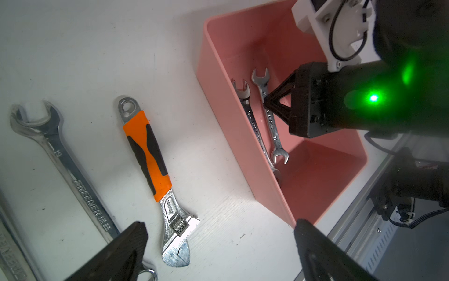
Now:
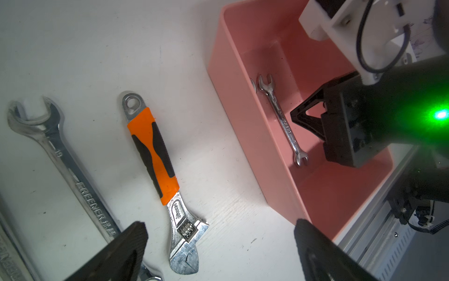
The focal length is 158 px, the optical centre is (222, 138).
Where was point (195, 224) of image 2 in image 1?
[186, 219]
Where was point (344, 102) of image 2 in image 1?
moved
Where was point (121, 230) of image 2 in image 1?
[118, 227]
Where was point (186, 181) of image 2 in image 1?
[179, 180]
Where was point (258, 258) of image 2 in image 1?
[247, 252]
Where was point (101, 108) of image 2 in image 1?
[98, 111]
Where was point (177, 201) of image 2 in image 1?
[169, 198]
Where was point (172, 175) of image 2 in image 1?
[165, 174]
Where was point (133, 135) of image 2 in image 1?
[128, 136]
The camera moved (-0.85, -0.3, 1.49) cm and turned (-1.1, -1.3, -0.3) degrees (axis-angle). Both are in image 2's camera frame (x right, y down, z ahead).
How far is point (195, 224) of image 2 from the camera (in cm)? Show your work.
Match in image 1: (186, 219)
Lens distortion: small, but non-square pixels can throw off triangulation
Depth by eye ≈ 18.2 cm
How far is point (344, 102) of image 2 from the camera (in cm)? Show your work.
Match in image 1: it moved, so can't triangulate
Depth by eye ≈ 12.8 cm
